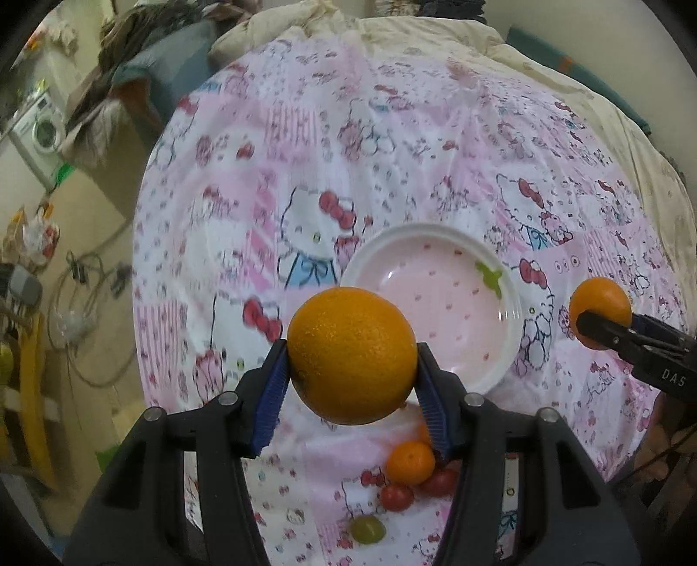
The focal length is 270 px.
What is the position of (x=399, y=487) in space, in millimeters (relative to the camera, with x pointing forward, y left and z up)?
(179, -43, -181)

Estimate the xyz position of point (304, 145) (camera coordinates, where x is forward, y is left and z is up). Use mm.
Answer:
(352, 66, 195)

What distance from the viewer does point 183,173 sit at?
292 mm

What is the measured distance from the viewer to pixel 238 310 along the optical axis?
0.231 m

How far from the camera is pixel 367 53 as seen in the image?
55.9cm

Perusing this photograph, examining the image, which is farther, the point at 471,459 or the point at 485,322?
the point at 485,322

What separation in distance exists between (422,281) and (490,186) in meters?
0.201

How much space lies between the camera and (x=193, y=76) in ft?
1.034

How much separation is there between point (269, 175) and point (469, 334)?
1.009ft

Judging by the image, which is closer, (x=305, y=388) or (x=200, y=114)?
(x=305, y=388)

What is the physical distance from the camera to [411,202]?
0.316m

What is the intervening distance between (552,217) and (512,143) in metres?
0.155

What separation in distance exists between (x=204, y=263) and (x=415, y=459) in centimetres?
27.4

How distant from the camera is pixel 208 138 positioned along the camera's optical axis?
1.015 feet

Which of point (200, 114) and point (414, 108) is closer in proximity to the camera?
point (200, 114)

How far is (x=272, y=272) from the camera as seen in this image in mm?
266

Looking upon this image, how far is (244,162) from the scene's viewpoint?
317 millimetres

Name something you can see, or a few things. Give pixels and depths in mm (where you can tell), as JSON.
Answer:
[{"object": "round orange", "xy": [351, 354], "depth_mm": 90}, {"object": "small mandarin", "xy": [411, 463], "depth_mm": 182}, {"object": "green grape", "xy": [367, 529]}, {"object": "shallow white plate", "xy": [509, 283], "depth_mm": 269}]
